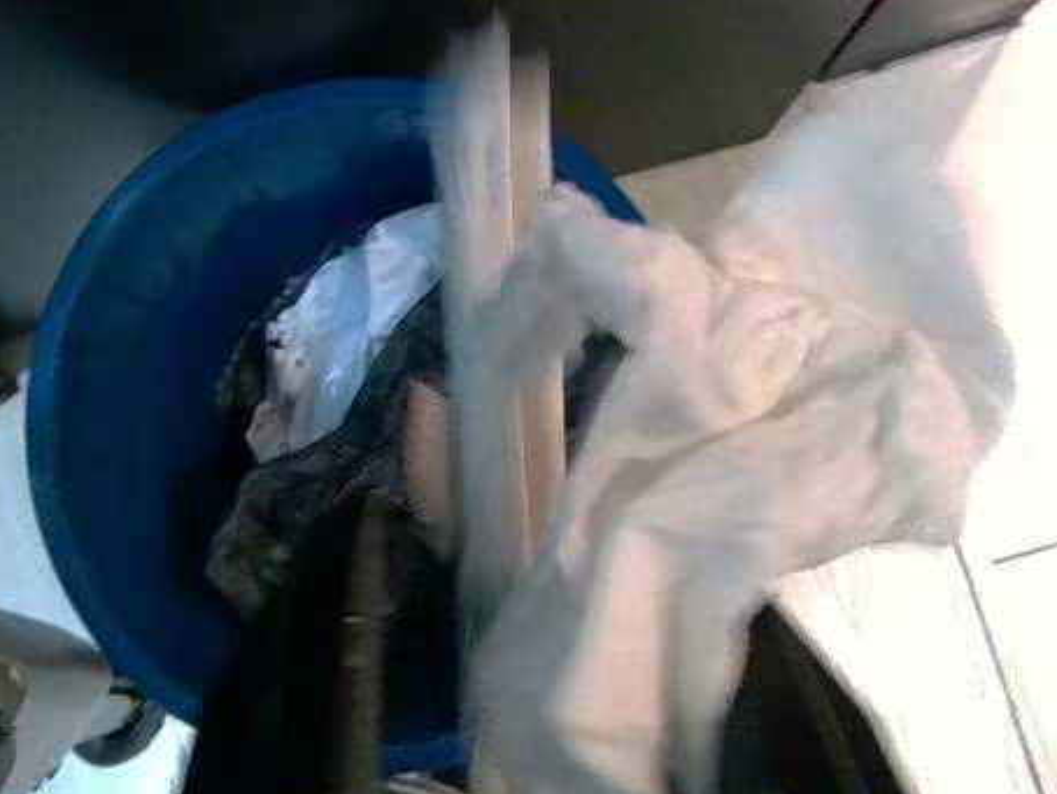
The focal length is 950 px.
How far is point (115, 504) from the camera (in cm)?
46.6
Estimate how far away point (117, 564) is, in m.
0.445
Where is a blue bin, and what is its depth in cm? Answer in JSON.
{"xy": [289, 173], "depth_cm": 47.3}
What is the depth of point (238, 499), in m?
0.452
